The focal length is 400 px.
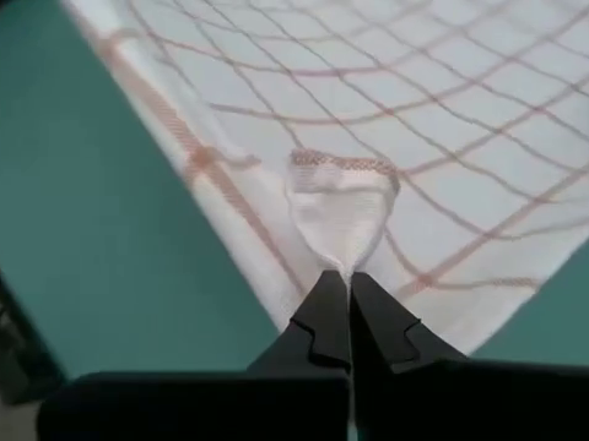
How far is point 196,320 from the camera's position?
1.316ft

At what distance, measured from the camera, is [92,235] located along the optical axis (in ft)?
1.458

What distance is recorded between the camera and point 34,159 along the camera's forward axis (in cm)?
48.3

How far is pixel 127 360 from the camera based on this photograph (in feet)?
1.311

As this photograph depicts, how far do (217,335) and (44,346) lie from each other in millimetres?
181

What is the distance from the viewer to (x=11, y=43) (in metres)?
0.539

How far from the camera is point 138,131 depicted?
473 mm

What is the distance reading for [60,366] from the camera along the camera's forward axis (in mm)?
404

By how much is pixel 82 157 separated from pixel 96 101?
0.075 metres

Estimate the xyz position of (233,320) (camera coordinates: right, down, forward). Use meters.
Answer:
(-0.060, 0.099, 0.396)

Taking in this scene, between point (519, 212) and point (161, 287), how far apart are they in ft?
1.172

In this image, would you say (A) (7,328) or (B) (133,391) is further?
(A) (7,328)

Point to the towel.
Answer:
(419,135)

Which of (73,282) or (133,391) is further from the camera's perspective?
(73,282)

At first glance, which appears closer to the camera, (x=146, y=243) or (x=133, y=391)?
(x=133, y=391)

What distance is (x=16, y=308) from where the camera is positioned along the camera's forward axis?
42.9 centimetres

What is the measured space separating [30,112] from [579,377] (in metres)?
0.609

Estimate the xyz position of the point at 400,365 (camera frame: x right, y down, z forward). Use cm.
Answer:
(1.6, 2.2, 6.1)
